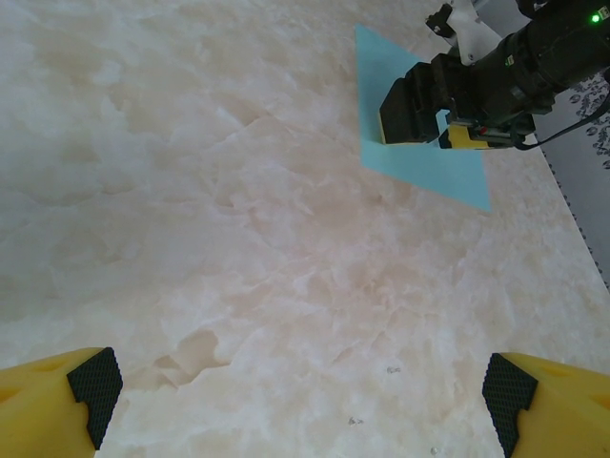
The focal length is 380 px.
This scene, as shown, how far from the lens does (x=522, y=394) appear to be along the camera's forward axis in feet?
0.26

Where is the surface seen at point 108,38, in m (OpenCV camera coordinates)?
(-0.140, -0.143, 0.273)

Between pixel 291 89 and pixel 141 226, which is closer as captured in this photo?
pixel 141 226

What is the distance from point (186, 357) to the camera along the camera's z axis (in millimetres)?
230

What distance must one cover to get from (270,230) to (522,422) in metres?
0.22

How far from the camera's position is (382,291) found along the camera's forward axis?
0.33 meters

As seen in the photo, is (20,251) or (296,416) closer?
(20,251)

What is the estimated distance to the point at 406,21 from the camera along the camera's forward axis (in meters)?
0.50

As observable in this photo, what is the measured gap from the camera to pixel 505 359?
87 millimetres

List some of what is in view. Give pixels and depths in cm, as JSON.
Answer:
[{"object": "sheet", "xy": [419, 167], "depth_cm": 40.7}]

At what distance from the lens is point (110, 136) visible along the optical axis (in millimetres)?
251

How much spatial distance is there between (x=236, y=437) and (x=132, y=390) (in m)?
0.07

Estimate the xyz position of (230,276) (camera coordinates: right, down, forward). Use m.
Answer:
(-0.048, 0.031, 0.261)

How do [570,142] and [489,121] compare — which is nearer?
[489,121]

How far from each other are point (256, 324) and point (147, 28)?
0.24 m

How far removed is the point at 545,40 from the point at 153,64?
0.925 feet

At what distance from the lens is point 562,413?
68 mm

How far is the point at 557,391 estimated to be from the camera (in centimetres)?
7.0
